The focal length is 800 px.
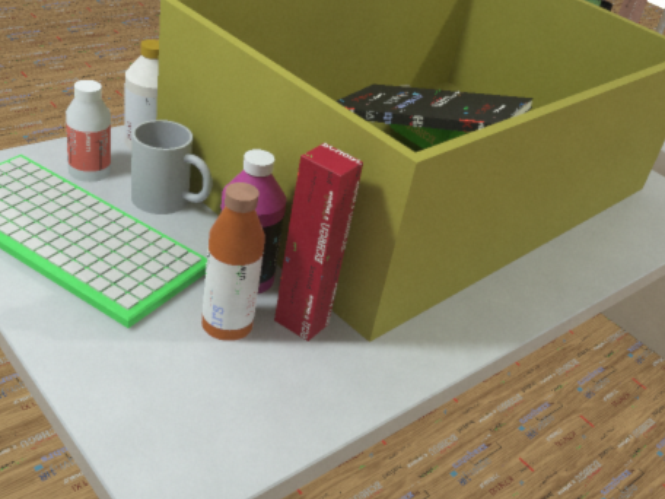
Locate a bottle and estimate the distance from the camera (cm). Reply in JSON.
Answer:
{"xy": [234, 266], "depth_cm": 74.5}

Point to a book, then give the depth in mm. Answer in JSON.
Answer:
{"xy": [433, 107], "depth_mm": 1039}

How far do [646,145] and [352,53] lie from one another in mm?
440

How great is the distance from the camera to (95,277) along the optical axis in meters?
0.822

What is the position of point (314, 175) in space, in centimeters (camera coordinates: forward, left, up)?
(71.7, 1.6, 6.6)

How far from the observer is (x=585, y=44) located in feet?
3.885

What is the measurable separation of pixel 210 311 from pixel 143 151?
229mm

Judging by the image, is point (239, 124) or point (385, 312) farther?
point (239, 124)

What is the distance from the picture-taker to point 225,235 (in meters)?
0.733

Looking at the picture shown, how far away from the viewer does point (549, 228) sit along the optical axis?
3.342 feet

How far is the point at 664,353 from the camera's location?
2310 millimetres

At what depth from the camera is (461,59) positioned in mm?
1358

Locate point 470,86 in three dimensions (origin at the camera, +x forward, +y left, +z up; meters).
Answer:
(1.363, -0.236, 0.279)

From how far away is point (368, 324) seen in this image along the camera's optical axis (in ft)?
2.710

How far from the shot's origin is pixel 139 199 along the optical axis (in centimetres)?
94.6

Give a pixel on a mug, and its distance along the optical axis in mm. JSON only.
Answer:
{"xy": [164, 168], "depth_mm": 915}

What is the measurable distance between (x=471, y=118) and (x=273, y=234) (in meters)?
0.314

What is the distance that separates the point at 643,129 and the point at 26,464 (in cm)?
138.5
